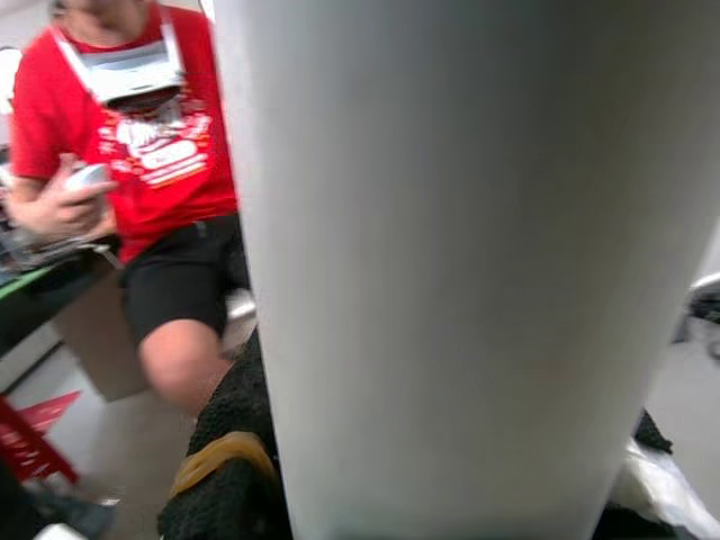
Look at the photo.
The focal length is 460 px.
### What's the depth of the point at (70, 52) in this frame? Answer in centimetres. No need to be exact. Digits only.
92

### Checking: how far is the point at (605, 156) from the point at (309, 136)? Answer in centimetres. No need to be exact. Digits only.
3

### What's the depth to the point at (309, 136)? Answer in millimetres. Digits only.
44

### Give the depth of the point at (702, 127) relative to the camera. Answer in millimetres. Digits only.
42

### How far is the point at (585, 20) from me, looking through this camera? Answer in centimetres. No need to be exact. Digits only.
4

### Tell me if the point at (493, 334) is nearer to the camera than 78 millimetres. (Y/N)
Y

